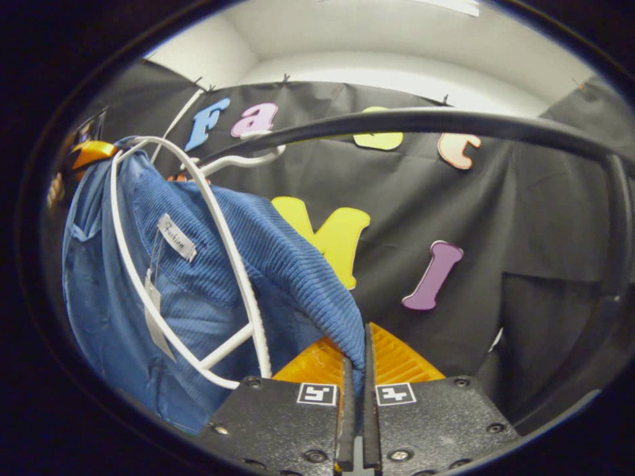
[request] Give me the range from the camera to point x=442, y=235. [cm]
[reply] 62.3 centimeters
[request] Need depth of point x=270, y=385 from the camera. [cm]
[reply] 6.5 centimeters
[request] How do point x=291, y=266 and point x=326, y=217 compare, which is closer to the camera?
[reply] Point x=291, y=266
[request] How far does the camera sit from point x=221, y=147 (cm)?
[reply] 83.0 centimeters
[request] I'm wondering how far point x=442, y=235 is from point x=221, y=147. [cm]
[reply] 101.2 centimeters
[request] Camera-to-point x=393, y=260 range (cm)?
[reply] 65.6 centimeters
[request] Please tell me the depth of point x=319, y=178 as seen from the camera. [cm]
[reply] 73.6 centimeters
